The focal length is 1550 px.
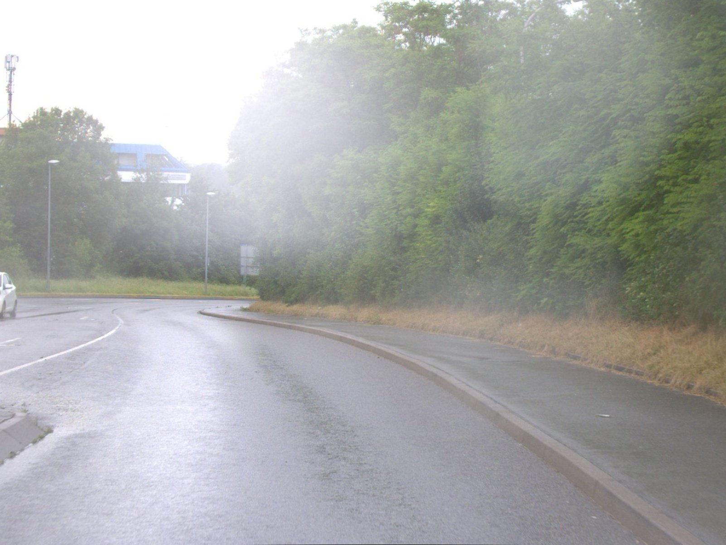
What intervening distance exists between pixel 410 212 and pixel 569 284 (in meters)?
17.5

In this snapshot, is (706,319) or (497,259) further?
(497,259)

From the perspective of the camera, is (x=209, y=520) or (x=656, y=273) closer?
(x=209, y=520)

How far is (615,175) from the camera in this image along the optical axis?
24784 mm

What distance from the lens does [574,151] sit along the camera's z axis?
1025 inches

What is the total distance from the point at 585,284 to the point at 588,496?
16216mm

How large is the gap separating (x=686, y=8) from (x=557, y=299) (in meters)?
6.00

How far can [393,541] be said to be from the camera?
27.6 feet

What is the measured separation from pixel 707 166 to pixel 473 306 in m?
12.9

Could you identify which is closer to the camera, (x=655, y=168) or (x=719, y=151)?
(x=719, y=151)

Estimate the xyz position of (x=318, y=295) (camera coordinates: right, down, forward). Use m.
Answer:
(-1.67, 0.86, 57.99)

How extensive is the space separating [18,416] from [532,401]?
205 inches

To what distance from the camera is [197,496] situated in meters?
9.90

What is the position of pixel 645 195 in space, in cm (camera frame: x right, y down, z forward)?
(409, -111, 2244)

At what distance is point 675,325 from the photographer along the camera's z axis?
20509mm

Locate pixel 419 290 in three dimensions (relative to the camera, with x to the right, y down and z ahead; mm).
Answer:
(1541, 486, 41978)

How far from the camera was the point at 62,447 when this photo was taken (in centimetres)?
1329

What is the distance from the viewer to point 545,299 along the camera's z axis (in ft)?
93.7

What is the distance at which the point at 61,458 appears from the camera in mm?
11474

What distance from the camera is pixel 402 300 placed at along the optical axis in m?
44.7

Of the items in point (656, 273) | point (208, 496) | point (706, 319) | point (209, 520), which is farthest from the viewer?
point (656, 273)

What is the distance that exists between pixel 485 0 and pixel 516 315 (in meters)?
24.1

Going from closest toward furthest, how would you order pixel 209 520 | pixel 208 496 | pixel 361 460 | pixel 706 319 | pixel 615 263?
pixel 209 520, pixel 208 496, pixel 361 460, pixel 706 319, pixel 615 263
